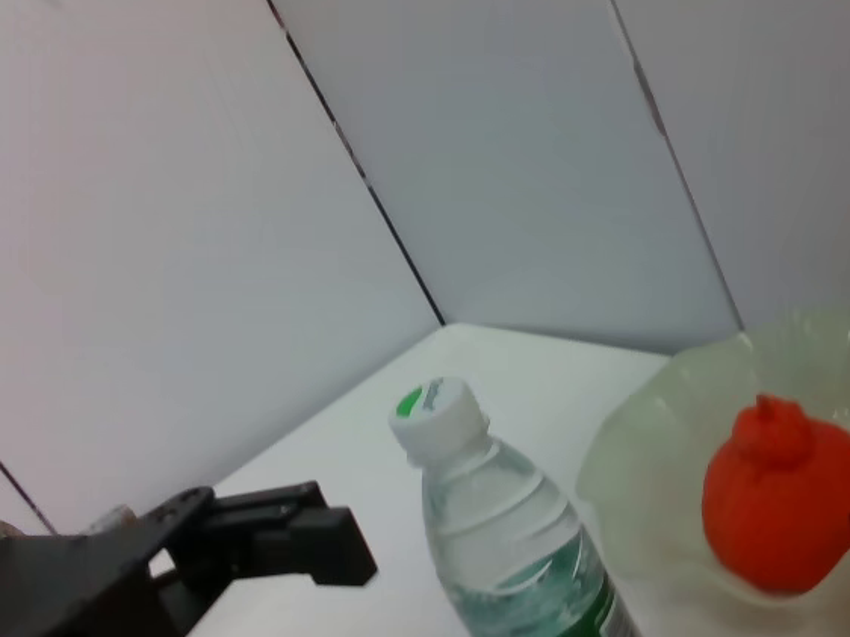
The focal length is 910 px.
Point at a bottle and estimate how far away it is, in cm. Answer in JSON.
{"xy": [513, 559], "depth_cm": 33.3}
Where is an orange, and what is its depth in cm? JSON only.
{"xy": [788, 487], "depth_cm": 39.9}
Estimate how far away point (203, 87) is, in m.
0.812
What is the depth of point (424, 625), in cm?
51.8
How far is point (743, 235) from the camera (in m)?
0.555
